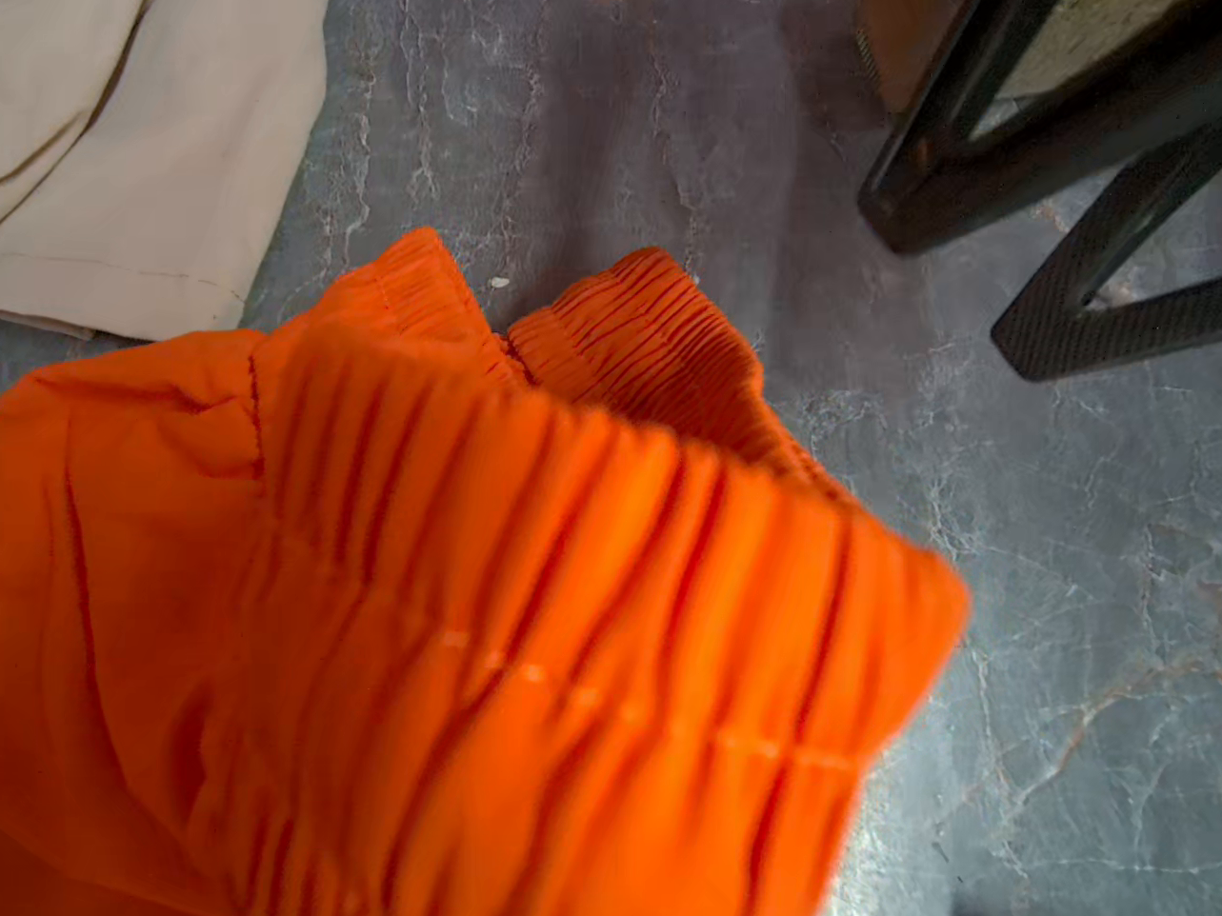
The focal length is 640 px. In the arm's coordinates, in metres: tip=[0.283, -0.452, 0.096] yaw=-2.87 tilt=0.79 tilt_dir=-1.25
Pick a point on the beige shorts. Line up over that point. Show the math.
Beige shorts: at (4, 101)
Where the gripper would land: (525, 777)
Error right in the picture ≈ -0.162 m
Error up in the picture ≈ 0.189 m
Picture right, in the arm's axes = (cos(yaw), sin(yaw)) = (cos(-2.87), sin(-2.87)) = (-0.963, -0.268)
Picture up, in the arm's axes = (-sin(yaw), cos(yaw)) = (0.268, -0.963)
Move = error right × picture right + error up × picture up = -0.162 × (-0.963, -0.268) + 0.189 × (0.268, -0.963) = (0.207, -0.139) m
Target = tip + move = (0.283, -0.452) + (0.207, -0.139) = (0.490, -0.591) m
Distance to move = √(0.207² + (-0.139)²) = 0.249 m
Lined up to begin with (within 0.02 m)? 0.249 ≥ 0.02, so no
